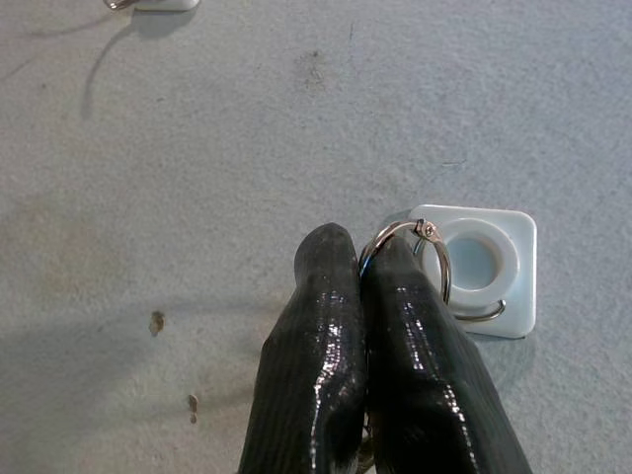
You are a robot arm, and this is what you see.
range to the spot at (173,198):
0.178 m.
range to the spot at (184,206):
0.175 m.
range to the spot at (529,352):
0.123 m.
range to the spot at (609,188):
0.134 m.
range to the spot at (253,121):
0.182 m.
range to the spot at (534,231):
0.133 m.
